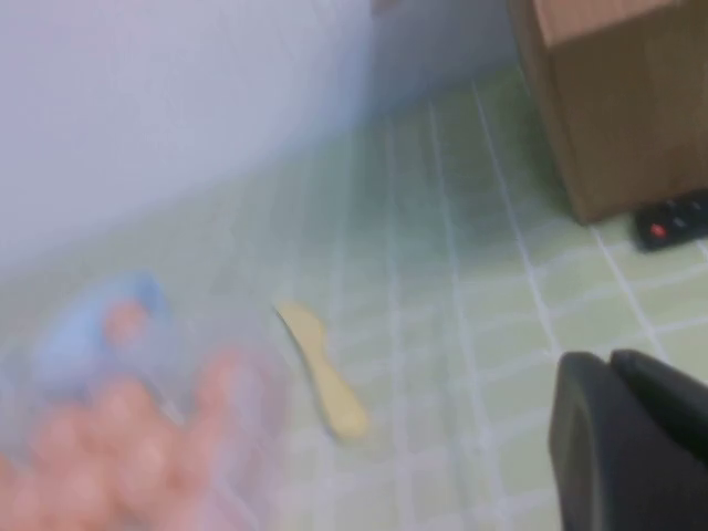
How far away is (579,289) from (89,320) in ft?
1.303

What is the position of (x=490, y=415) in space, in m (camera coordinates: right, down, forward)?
(0.075, 0.074, 0.348)

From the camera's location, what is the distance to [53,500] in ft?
1.357

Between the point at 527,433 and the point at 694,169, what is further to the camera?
the point at 694,169

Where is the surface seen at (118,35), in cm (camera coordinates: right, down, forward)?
(-23.5, -24.7, 70.1)

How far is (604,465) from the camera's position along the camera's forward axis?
74 millimetres

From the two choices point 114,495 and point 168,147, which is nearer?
point 114,495

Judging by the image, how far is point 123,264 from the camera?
2.421 ft

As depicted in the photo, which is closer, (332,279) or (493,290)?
(493,290)

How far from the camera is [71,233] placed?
0.846 metres

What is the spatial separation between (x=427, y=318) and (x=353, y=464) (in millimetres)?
111

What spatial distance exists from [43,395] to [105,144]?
1.156 feet

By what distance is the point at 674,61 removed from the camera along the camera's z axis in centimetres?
36.1

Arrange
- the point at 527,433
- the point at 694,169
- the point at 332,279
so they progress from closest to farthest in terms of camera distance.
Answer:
the point at 527,433
the point at 694,169
the point at 332,279

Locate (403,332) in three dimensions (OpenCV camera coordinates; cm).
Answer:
(3.8, 3.9, 43.3)

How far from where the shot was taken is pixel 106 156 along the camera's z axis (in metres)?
0.786

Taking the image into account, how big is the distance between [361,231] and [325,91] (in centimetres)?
23.3

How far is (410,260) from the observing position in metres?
0.493

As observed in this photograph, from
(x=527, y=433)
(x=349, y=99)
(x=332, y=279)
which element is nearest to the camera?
(x=527, y=433)

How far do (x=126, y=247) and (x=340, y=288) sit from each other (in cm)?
36.5

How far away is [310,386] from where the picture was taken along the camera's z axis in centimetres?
43.5

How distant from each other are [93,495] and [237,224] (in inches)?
13.35

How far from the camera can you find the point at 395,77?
712 mm
